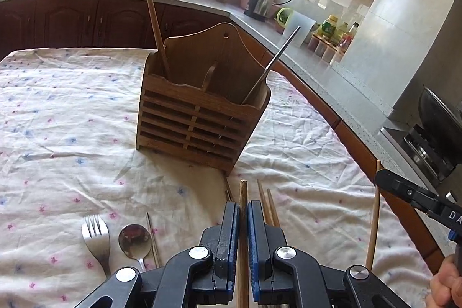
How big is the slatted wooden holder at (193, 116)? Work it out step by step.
True span ≈ 14.5 cm
Opposite edges: (143, 74), (265, 108)
Apparent span = √((265 - 143)² + (108 - 74)²) = 127 px
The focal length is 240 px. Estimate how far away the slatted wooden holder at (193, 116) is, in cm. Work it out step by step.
Depth = focal length · true span / apparent span = 240 · 14.5 / 127 = 27.4 cm
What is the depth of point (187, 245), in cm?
23.9
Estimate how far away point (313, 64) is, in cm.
88.3
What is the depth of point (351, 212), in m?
0.377
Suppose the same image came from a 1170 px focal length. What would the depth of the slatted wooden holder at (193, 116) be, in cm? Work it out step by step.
Depth = focal length · true span / apparent span = 1170 · 14.5 / 127 = 133.6 cm
